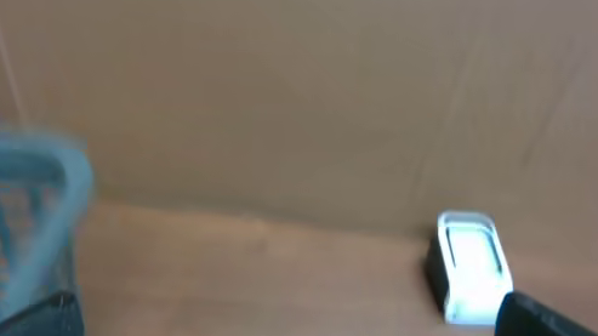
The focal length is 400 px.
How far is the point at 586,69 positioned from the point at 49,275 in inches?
24.87

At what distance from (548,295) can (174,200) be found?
24.22 inches

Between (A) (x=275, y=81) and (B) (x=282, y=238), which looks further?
(B) (x=282, y=238)

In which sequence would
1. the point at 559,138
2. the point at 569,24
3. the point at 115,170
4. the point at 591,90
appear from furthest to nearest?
the point at 115,170 > the point at 559,138 > the point at 591,90 > the point at 569,24

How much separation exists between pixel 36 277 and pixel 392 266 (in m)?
0.508

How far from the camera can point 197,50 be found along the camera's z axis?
0.543 meters

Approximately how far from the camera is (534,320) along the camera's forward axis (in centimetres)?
7.9

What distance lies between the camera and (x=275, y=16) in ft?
1.682

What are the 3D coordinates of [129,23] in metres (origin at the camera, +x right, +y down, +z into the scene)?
(-0.232, -0.197, 0.530)

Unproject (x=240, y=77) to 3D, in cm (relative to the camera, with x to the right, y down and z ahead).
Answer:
(-8.3, -12.9, 56.0)

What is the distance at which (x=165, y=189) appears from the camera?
677mm

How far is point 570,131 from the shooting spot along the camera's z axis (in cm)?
57.3

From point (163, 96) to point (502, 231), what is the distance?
1.962 ft

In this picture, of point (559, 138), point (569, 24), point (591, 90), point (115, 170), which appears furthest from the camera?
point (115, 170)

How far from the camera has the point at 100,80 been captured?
0.577 m

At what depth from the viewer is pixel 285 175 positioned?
0.645 meters

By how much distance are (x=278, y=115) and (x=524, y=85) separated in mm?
340

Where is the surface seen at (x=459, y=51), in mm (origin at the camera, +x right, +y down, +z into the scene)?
(208, -151, 521)

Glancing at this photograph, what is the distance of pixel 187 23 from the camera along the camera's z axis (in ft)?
1.721

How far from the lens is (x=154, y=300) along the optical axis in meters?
0.507

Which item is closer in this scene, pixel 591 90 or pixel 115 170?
pixel 591 90

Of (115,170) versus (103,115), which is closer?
(103,115)

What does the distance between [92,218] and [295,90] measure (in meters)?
0.381
